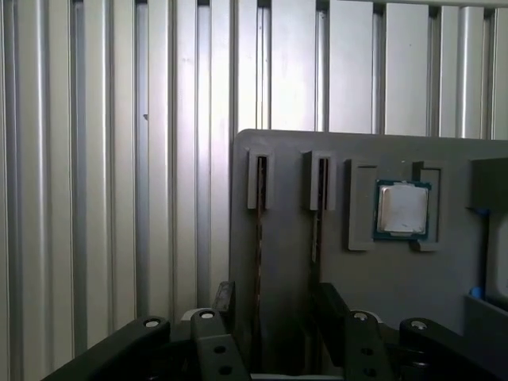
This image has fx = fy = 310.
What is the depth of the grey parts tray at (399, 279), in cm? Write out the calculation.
Actual size ≈ 17.2 cm
Edges: (231, 249), (483, 260)
Size in pixels = sqrt((483 - 231)^2 + (260 - 249)^2) = 252 px
Depth = focal length * actual size / size in pixels = 310 * 17.2 / 252 = 21.2 cm
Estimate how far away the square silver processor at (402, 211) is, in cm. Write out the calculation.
Actual size ≈ 3.2 cm
Edges: (401, 234), (404, 182)
Size in pixels = sqrt((404 - 401)^2 + (234 - 182)^2) = 52 px
Depth = focal length * actual size / size in pixels = 310 * 3.2 / 52 = 19.1 cm
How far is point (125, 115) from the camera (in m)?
0.202
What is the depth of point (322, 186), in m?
0.181
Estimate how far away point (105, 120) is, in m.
0.202
